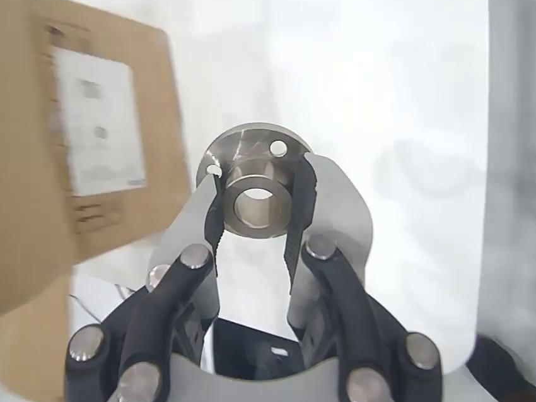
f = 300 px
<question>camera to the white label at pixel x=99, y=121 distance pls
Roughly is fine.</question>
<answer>~11 inches</answer>
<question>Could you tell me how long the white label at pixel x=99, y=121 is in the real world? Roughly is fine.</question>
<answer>~5 inches</answer>
